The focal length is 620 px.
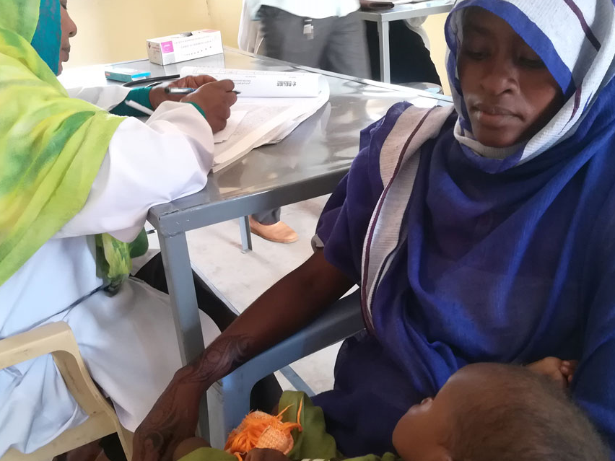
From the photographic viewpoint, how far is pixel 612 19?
2.39 feet

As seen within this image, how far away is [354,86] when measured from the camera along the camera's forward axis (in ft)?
4.95

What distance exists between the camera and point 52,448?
105 centimetres

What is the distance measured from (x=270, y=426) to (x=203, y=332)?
0.38m

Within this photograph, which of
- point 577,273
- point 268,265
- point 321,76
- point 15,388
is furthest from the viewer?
point 268,265

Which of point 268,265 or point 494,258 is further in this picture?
point 268,265

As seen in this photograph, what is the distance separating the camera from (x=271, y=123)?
3.89 ft

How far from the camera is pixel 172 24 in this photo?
3.99 meters

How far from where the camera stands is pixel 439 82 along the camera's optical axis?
10.5 feet

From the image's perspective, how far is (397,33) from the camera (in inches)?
121

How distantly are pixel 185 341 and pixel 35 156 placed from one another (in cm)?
36

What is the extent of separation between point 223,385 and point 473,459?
16.5 inches

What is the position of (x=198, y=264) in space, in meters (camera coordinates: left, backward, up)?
(0.47, -2.60, -0.14)

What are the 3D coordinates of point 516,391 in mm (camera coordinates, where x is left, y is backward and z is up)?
(-206, -622, -160)

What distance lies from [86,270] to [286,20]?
1.64 metres

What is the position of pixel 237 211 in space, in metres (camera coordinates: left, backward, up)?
(0.10, -0.90, 0.03)

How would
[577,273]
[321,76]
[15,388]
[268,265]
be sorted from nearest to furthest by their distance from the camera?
1. [577,273]
2. [15,388]
3. [321,76]
4. [268,265]

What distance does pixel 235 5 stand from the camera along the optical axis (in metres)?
4.00

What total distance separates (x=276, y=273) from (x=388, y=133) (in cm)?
162

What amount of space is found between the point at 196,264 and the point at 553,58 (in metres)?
2.05

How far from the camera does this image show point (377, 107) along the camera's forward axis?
51.9 inches

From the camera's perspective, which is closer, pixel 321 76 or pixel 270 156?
pixel 270 156

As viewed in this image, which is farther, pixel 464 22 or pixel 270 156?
pixel 270 156
